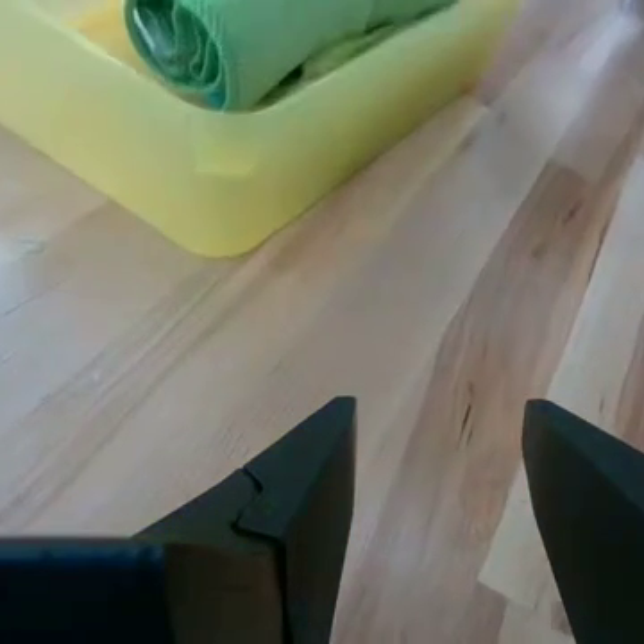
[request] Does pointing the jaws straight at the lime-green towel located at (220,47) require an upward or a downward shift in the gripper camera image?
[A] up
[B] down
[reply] A
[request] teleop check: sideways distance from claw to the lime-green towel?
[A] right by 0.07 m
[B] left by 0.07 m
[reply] B
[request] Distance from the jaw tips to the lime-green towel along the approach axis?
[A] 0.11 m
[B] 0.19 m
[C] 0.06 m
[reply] A
